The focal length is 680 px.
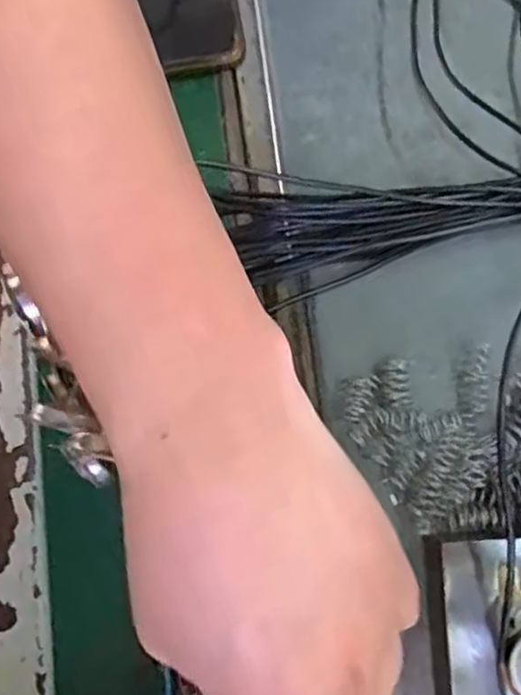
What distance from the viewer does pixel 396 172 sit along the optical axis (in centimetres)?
30.1

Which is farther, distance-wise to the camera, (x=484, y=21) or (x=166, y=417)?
(x=484, y=21)

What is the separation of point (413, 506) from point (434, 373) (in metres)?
0.056

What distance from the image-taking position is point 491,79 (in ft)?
1.005

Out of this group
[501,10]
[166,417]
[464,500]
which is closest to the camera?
[166,417]

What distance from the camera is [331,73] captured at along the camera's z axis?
0.307 m

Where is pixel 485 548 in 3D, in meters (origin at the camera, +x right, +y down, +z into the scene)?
(0.084, 0.075, 0.249)

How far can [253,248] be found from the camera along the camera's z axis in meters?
0.286

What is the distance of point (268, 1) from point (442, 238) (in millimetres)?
150

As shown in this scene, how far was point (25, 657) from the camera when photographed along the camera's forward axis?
31.2 cm

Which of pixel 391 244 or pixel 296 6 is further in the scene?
pixel 296 6

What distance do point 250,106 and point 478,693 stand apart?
0.925 feet

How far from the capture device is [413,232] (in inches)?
11.22

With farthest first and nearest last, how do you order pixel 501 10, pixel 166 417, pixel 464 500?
pixel 501 10
pixel 464 500
pixel 166 417

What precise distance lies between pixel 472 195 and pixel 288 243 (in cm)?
8.1

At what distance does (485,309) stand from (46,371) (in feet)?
0.612

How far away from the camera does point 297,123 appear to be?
30.6 cm

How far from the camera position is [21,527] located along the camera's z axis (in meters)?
0.321

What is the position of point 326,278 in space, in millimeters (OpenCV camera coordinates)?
(29, -30, 291)

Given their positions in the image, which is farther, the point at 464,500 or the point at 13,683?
the point at 13,683

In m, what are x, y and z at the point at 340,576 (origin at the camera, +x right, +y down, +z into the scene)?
(0.023, 0.064, 0.191)

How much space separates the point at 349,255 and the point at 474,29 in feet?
0.432

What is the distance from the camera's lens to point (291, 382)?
0.198 m
